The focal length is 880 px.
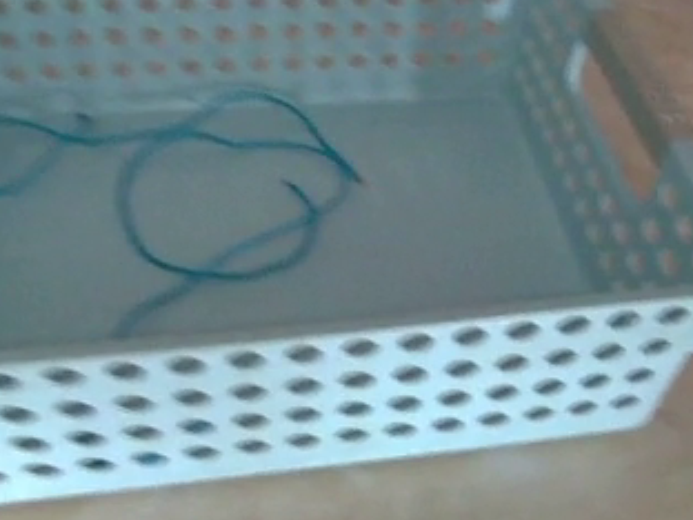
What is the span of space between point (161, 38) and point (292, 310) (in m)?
0.138

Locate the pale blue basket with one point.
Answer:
(254, 381)

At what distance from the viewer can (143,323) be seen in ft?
1.040

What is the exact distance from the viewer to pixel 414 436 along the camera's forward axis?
0.272 meters

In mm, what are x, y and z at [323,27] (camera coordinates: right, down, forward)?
(-10, -102, 385)

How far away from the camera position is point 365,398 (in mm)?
248

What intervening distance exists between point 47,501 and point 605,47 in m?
0.246

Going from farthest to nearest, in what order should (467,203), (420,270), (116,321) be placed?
(467,203), (420,270), (116,321)

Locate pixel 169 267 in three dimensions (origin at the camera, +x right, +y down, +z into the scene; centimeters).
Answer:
(-6.6, 0.3, 33.4)

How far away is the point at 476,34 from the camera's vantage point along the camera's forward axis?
1.300 feet

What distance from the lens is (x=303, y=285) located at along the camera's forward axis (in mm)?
332

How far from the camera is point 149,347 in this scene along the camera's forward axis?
21.3 centimetres

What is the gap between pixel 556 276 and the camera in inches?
13.38

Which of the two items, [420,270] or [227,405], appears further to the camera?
[420,270]

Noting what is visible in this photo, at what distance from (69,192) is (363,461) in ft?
0.551

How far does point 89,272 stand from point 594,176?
0.193 meters

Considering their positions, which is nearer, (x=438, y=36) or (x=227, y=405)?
(x=227, y=405)

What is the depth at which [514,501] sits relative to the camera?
0.278 m
